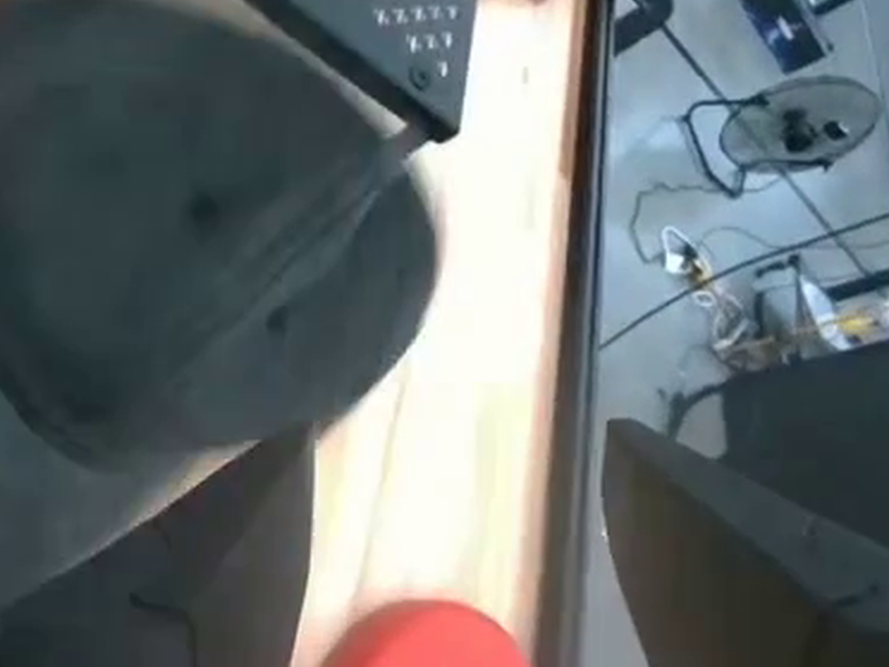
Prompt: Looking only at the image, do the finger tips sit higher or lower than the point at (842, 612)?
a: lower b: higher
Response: b

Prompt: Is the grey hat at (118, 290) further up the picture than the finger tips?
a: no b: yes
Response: b

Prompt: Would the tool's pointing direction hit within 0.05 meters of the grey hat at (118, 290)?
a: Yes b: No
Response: b

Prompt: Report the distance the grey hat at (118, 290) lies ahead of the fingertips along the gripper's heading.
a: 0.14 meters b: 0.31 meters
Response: a

